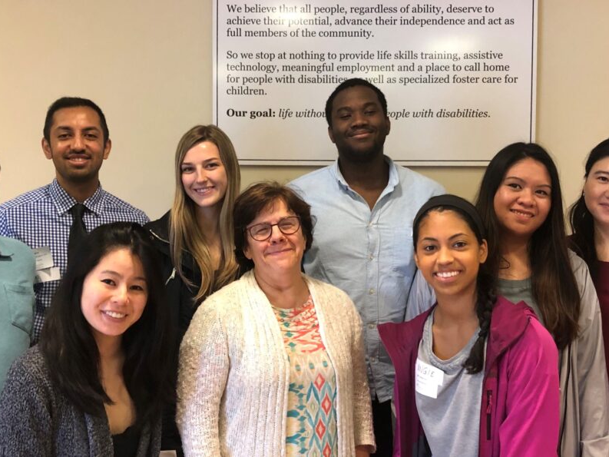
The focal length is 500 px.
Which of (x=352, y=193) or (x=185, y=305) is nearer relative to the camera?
(x=185, y=305)

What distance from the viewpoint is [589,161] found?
84.5 inches

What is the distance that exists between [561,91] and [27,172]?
3.07 metres

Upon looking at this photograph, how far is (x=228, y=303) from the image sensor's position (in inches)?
63.7

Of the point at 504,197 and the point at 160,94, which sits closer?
the point at 504,197

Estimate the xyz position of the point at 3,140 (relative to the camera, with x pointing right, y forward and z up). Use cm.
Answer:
(-172, 284, 51)

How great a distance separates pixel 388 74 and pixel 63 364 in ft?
7.26

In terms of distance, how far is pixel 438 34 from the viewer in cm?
280

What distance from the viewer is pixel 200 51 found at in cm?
283

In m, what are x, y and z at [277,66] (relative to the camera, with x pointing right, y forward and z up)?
(-0.15, 2.81, 0.90)

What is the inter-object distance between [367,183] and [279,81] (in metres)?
0.88

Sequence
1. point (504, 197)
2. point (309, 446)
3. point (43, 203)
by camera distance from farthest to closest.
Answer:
point (43, 203) > point (504, 197) > point (309, 446)

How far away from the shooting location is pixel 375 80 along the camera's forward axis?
9.23 ft

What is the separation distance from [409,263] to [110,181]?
178 centimetres

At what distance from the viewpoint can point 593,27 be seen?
284cm

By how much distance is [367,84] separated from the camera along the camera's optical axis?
236 centimetres

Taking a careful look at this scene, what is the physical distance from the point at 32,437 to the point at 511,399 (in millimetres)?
1325

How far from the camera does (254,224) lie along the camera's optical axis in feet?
5.46

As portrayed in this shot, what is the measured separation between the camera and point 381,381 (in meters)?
2.16

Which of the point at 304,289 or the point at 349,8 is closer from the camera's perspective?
the point at 304,289

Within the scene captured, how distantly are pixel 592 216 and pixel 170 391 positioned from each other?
183cm

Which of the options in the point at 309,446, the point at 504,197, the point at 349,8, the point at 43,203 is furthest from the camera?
the point at 349,8

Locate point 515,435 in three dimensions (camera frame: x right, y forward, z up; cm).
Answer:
(61, 147, -60)
